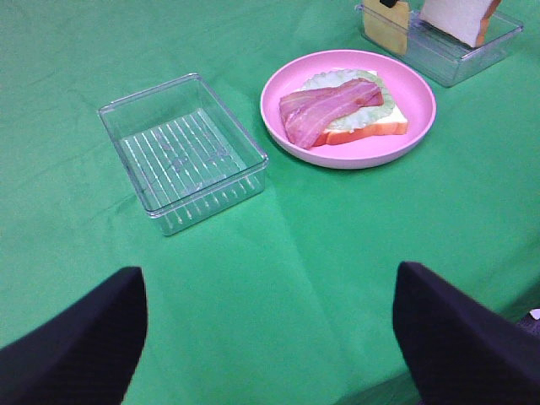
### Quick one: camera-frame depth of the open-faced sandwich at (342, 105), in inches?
19.8 in

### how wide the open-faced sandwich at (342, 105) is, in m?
0.139 m

